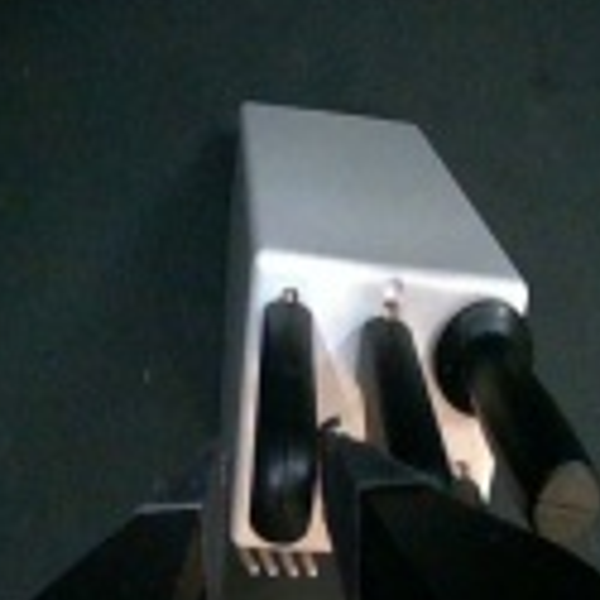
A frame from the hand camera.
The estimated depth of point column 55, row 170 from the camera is 32.2 centimetres.
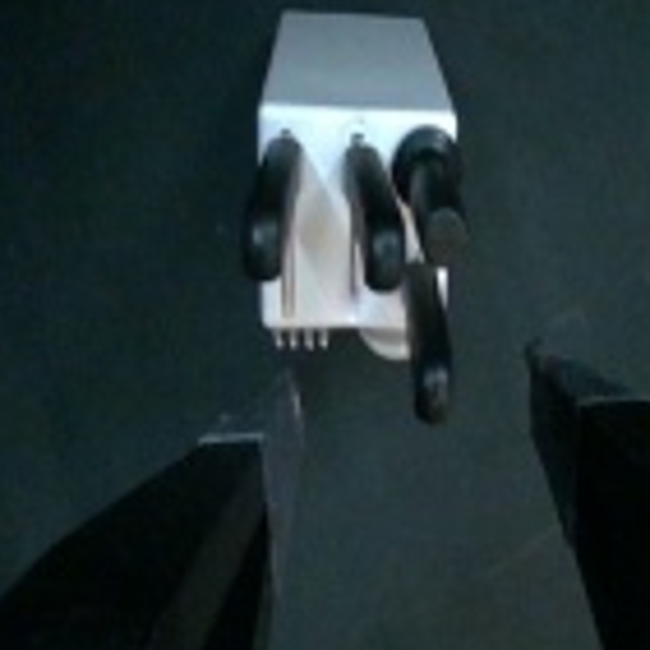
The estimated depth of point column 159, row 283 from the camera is 39.5 centimetres.
